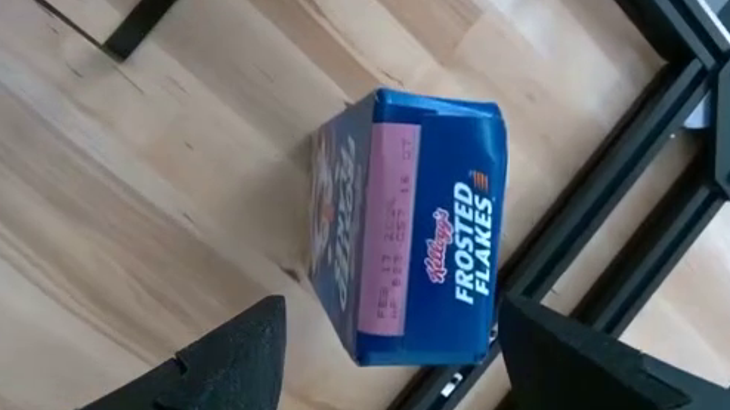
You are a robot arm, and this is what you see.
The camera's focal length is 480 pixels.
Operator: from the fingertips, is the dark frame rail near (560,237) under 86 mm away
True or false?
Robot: False.
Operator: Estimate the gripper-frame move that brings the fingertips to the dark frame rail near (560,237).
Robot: Right: 100 mm, down: 38 mm and forward: 143 mm.
